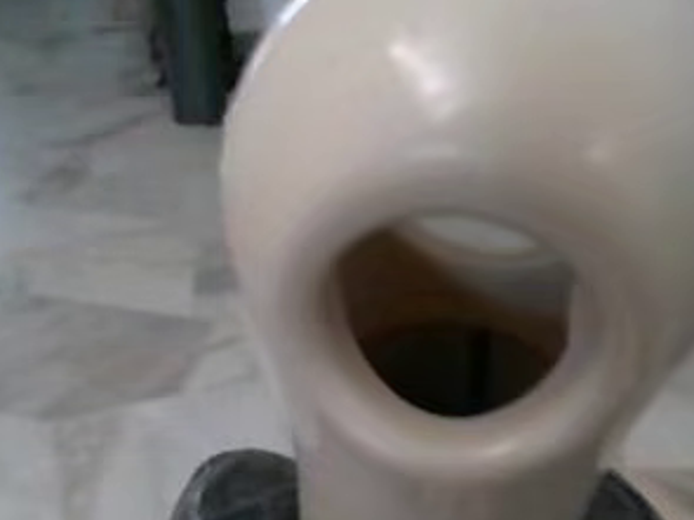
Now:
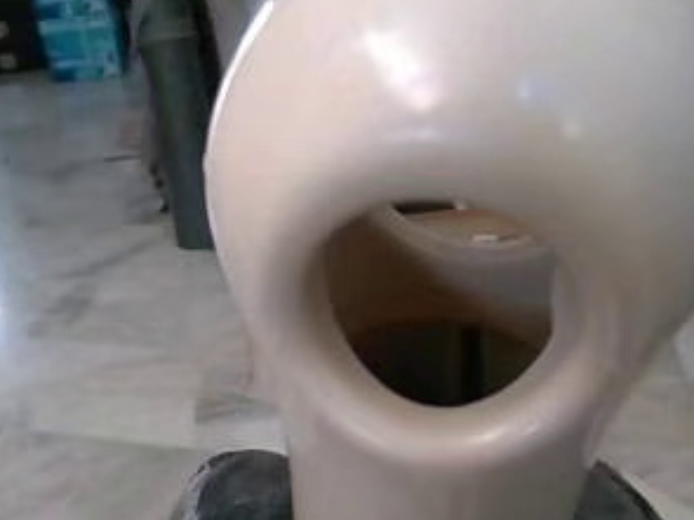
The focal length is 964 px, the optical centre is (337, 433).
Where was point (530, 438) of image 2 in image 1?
moved
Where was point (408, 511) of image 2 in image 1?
moved
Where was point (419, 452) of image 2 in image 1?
moved
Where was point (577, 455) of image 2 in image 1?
on the gripper
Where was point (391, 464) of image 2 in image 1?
moved
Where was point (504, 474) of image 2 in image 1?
moved
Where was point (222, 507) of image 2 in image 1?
on the gripper
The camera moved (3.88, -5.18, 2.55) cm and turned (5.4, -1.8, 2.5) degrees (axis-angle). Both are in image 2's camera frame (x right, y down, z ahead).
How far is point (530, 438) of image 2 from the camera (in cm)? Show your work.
In image 1: it moved, so can't triangulate
Depth ≈ 6.1 cm
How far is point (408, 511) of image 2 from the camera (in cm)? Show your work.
In image 1: it moved, so can't triangulate
Depth ≈ 6.4 cm
